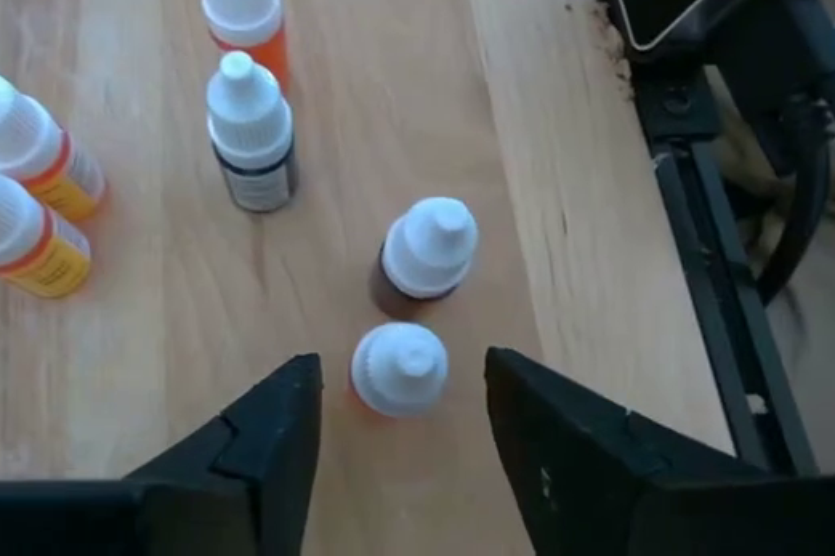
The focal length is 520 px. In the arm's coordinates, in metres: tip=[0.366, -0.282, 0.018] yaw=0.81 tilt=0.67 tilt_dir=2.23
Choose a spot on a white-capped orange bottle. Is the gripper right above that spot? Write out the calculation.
White-capped orange bottle: pixel (398, 369)
Where the gripper would land: (399, 365)
Gap right in the picture: about 0.000 m
Gap up in the picture: about -0.001 m
Picture right, in the arm's axes = (cos(yaw), sin(yaw)) = (cos(0.81), sin(0.81)) = (0.689, 0.724)
Picture up, in the arm's axes = (-sin(yaw), cos(yaw)) = (-0.724, 0.689)
Move = gap right * picture right + gap up * picture up = 0.000 * (0.689, 0.724) + (-0.001) * (-0.724, 0.689) = (0.001, -0.001) m
Goal = tip + move = (0.366, -0.282) + (0.001, -0.001) = (0.367, -0.283) m
Length of the move = sqrt(0.001^2 + (-0.001)^2) = 0.001 m
Lined up (within 0.02 m)? 0.001 < 0.02, so yes
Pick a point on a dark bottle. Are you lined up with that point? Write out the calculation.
Dark bottle: pixel (427, 250)
Where the gripper would land: (399, 365)
Gap right in the picture: about 0.001 m
Gap up in the picture: about 0.018 m
Picture right, in the arm's axes = (cos(yaw), sin(yaw)) = (cos(0.81), sin(0.81)) = (0.689, 0.724)
Picture up, in the arm's axes = (-sin(yaw), cos(yaw)) = (-0.724, 0.689)
Move = gap right * picture right + gap up * picture up = 0.001 * (0.689, 0.724) + 0.018 * (-0.724, 0.689) = (-0.012, 0.013) m
Goal = tip + move = (0.366, -0.282) + (-0.012, 0.013) = (0.354, -0.269) m
Length of the move = sqrt((-0.012)^2 + 0.013^2) = 0.018 m
Lined up (within 0.02 m)? 0.018 < 0.02, so yes
